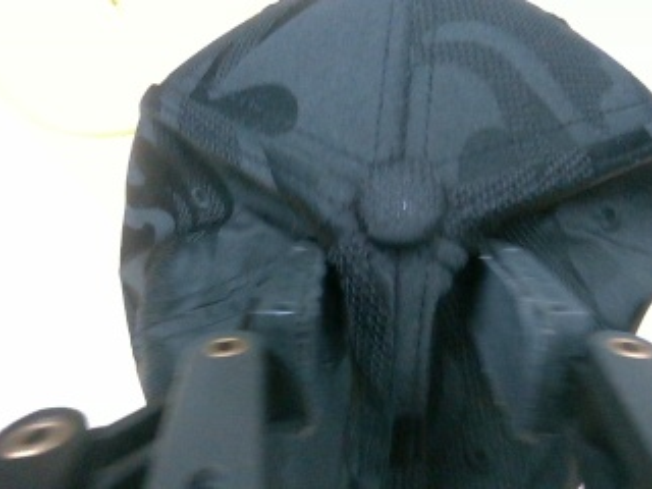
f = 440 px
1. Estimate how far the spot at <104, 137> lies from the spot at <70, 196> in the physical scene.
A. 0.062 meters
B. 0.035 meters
B
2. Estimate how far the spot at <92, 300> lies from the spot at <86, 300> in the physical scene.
0.003 meters
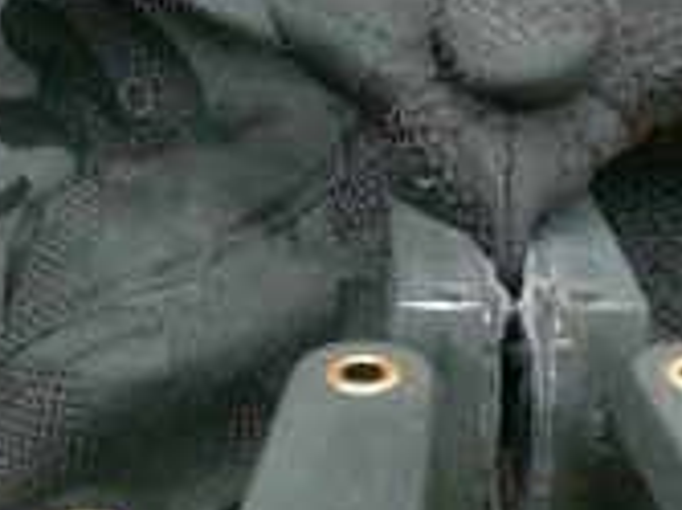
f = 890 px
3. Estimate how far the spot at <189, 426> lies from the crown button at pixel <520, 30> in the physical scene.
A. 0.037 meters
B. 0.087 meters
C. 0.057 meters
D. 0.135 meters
C
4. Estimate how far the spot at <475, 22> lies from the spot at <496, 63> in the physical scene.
0.005 meters
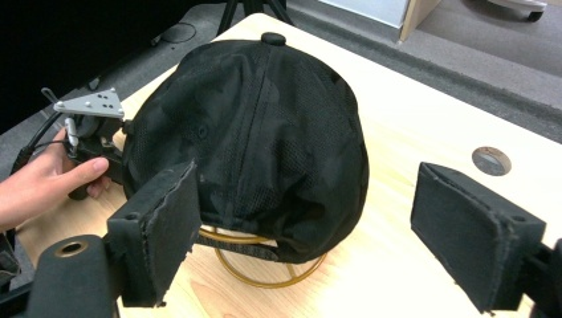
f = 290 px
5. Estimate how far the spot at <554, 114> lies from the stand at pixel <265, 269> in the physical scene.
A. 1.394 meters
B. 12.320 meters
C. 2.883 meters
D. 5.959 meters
A
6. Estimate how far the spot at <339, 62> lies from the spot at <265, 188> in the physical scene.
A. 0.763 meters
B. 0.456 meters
B
